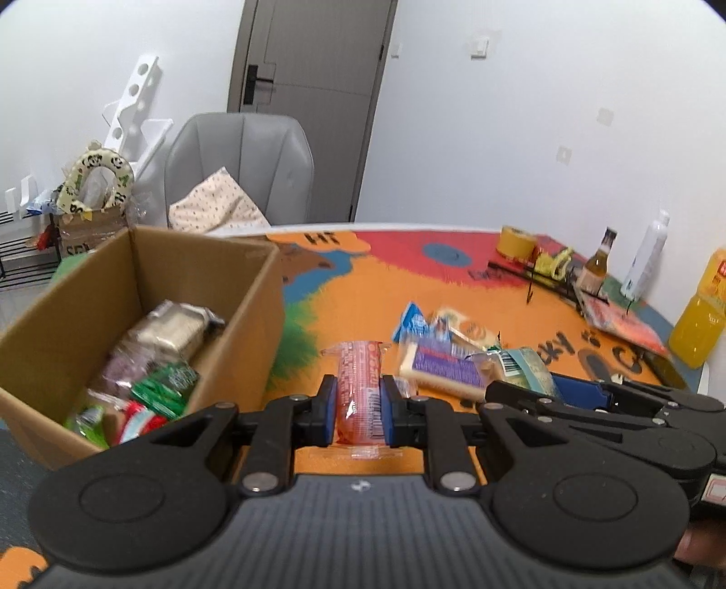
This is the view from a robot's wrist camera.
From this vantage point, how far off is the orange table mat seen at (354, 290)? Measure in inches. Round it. 17 inches
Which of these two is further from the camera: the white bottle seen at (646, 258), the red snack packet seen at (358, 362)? the white bottle
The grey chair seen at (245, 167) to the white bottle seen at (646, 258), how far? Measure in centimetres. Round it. 118 centimetres
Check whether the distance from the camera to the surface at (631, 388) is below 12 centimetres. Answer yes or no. no
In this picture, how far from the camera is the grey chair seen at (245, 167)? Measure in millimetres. 997 millimetres
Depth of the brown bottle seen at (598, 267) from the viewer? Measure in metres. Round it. 0.54 metres
